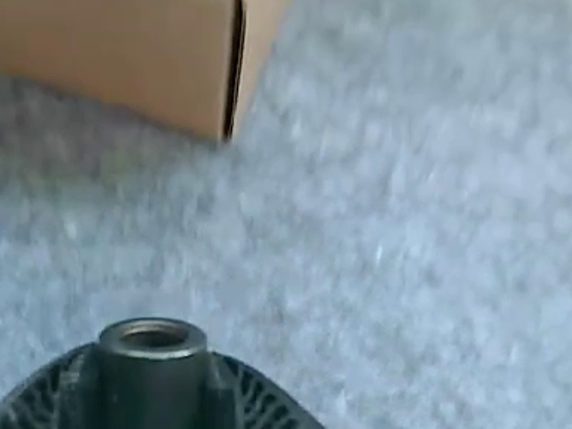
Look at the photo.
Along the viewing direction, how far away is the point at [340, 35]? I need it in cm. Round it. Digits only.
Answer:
24
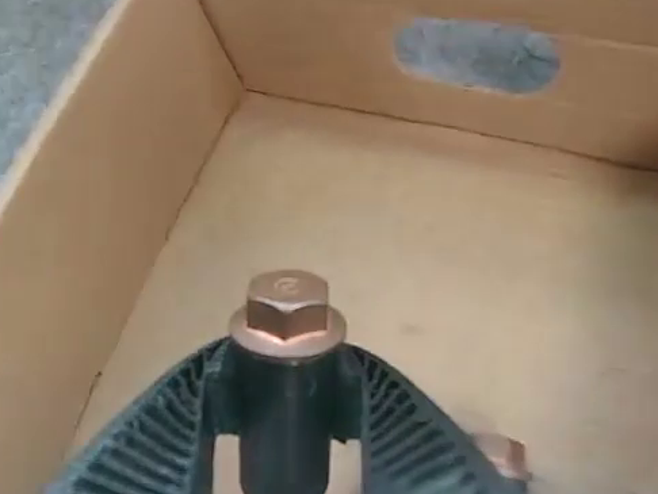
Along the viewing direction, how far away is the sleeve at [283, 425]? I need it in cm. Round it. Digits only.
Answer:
11
